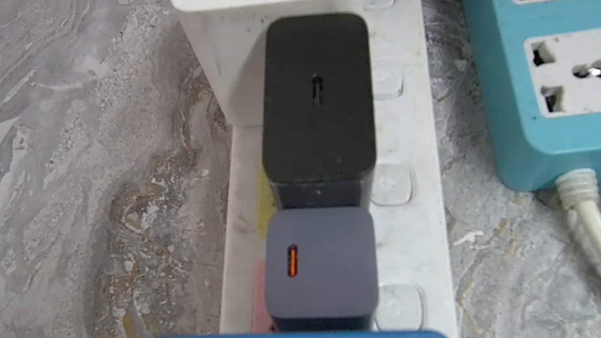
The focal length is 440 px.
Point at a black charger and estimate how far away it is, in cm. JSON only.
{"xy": [318, 153], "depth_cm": 11.1}
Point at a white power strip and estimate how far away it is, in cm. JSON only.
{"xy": [409, 212], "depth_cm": 14.2}
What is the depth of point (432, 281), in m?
0.134
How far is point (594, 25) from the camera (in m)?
0.170
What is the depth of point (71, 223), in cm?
21.0
